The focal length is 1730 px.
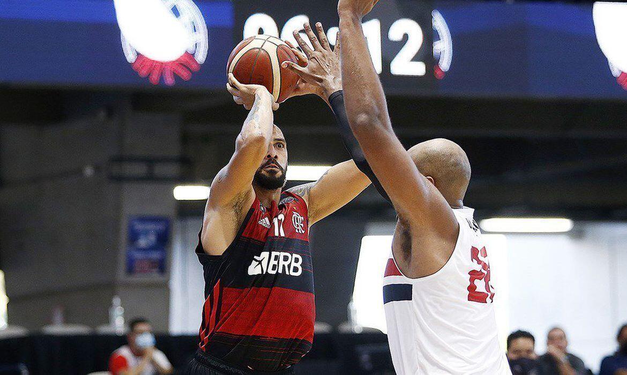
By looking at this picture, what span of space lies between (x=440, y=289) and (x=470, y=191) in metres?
34.5

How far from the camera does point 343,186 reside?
865 centimetres

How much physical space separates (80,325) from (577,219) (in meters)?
17.3

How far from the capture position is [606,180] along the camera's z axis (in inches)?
1475

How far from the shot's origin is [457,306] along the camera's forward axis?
538 cm

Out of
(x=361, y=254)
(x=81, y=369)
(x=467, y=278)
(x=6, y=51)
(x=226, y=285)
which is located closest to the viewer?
(x=467, y=278)

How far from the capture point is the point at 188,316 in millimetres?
44187

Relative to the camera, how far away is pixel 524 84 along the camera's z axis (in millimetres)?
18141

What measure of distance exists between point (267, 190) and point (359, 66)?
2.90 metres

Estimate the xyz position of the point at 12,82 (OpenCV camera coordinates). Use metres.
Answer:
(-2.91, -1.01, 16.72)

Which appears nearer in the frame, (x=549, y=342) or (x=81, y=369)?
(x=549, y=342)

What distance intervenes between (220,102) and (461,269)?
2120 cm

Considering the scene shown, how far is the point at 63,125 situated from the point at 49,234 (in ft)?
8.61

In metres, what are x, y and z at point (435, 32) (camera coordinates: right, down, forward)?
(1.22, -1.54, 17.30)

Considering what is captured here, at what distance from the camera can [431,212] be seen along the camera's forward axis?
209 inches

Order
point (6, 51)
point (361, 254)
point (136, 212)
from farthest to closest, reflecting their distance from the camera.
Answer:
point (361, 254) > point (136, 212) > point (6, 51)

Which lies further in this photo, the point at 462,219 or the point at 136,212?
the point at 136,212

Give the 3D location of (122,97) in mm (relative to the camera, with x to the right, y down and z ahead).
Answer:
(-3020, -1419, 27359)

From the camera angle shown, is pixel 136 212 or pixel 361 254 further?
pixel 361 254

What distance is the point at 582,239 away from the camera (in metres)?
47.6

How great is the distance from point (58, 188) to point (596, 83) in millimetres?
15130

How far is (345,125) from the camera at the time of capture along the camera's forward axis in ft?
19.0

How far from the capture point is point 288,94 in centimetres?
846
